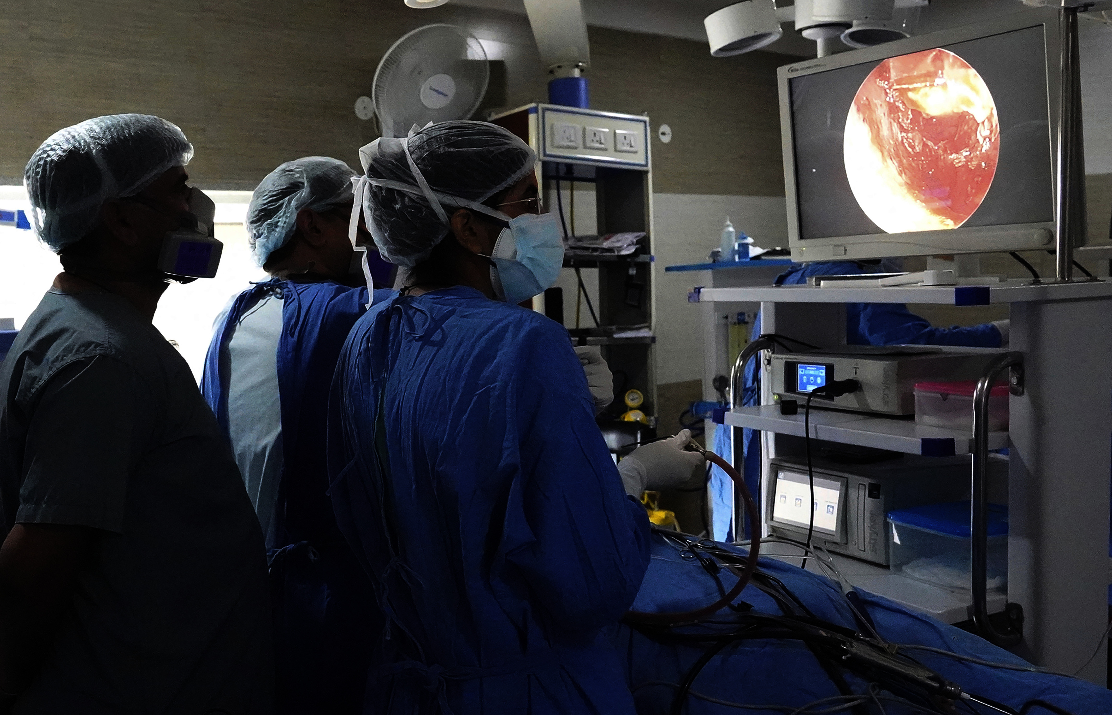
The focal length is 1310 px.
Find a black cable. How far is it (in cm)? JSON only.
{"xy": [806, 440], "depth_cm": 276.2}
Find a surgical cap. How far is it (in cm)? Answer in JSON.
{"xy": [443, 171], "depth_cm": 200.5}
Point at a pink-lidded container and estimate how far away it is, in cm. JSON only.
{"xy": [957, 405], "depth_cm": 240.9}
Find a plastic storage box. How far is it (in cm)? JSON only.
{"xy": [945, 544], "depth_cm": 261.4}
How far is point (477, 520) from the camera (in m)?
1.81
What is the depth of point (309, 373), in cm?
233.9
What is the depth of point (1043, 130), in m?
2.39
